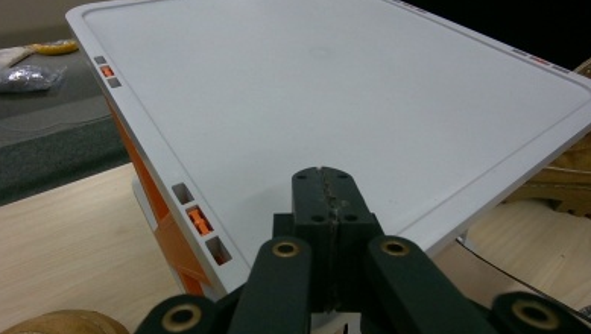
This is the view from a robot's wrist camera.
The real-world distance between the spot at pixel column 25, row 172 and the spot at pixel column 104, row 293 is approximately 120.7 cm.
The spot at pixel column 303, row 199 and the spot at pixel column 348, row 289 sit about 2.4 cm from each other.
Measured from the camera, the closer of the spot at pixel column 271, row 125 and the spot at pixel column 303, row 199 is the spot at pixel column 303, row 199.
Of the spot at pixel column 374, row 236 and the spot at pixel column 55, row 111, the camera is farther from the spot at pixel column 55, row 111.
